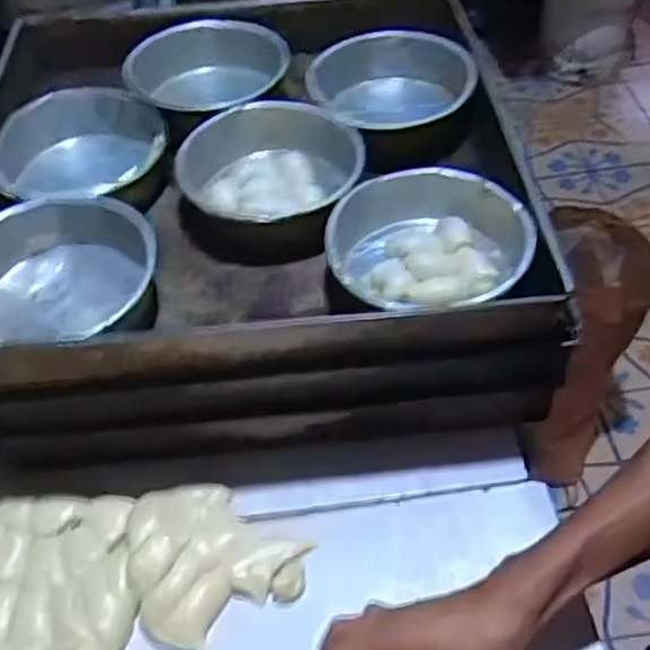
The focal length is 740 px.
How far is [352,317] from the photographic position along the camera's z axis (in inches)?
19.31

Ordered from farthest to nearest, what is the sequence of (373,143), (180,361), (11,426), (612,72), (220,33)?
(612,72), (220,33), (373,143), (11,426), (180,361)

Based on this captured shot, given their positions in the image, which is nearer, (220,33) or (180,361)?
(180,361)

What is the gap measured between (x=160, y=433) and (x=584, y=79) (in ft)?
7.092

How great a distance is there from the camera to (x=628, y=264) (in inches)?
48.04

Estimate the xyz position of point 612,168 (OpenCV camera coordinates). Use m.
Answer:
(0.819, -0.447, 2.098)

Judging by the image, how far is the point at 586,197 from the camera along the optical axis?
6.782ft

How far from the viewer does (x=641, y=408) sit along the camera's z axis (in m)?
1.630

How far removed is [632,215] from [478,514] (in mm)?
1655

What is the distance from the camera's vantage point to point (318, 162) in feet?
2.211

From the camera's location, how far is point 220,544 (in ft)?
1.859

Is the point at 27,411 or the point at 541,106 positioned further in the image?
the point at 541,106

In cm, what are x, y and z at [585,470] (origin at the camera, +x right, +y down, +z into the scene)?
(53.0, 29.5, 151.5)

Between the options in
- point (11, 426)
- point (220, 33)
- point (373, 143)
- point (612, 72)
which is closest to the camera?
point (11, 426)

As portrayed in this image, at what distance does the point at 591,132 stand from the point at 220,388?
195.7cm

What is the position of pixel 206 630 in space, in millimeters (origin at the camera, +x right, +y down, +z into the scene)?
(-83, 213, 522)

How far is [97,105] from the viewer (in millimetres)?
693

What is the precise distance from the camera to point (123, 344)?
1.598 ft

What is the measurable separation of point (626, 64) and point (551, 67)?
0.248 meters

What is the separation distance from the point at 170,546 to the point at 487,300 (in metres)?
0.295

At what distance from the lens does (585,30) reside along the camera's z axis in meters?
2.226

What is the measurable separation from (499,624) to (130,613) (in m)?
0.261
